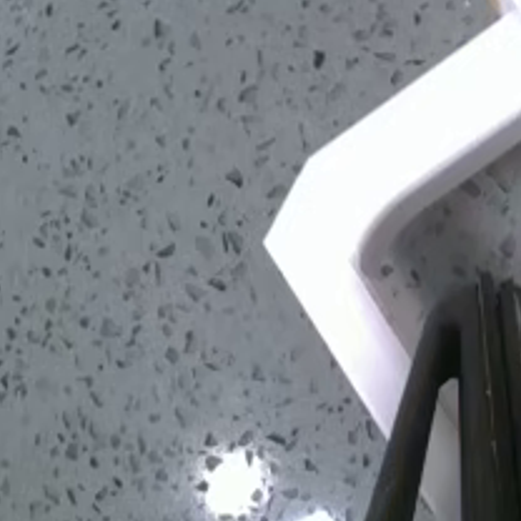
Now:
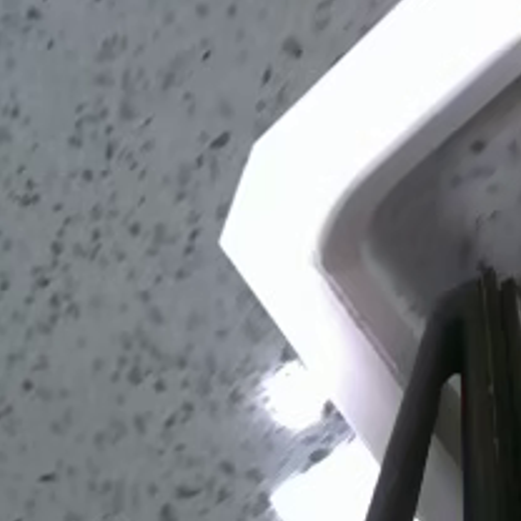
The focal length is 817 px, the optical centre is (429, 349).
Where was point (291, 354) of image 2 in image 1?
[214, 439]
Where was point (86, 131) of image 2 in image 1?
[49, 234]
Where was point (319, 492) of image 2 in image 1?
out of view
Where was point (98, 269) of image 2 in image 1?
[48, 354]
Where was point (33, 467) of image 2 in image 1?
out of view
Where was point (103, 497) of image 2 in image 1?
out of view
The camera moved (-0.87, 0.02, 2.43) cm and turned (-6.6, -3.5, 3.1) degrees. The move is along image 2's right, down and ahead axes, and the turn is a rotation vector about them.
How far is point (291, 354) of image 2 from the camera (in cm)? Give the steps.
In image 1: (214, 439)
Lens distortion: small
Corrected for the turn = (214, 439) rotated by (6.6, 3.5, -3.1) degrees = (270, 354)
Parallax in x = 270 − 291 = -21 px
Pixels from centre = 270 − 429 = -159 px
Depth = (focal length × move right − pixels from centre × move ahead) ÷ parallax = (817 × (-0.87) − (-159) × 2.43) ÷ (-21) = (-710.79 − (-386.37)) ÷ (-21) = -324.42 ÷ (-21) = 15.4 cm
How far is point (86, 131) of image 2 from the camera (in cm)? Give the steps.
In image 1: (49, 234)
Lens distortion: small
Corrected for the turn = (49, 234) rotated by (6.6, 3.5, -3.1) degrees = (93, 160)
Parallax in y = 160 − 131 = 29 px
Pixels from centre = 160 − 349 = -189 px
Depth = (focal length × move down − pixels from centre × move ahead) ÷ parallax = (817 × 0.02 − (-189) × 2.43) ÷ 29 = (16.34 − (-459.27)) ÷ 29 = 475.61 ÷ 29 = 16.4 cm
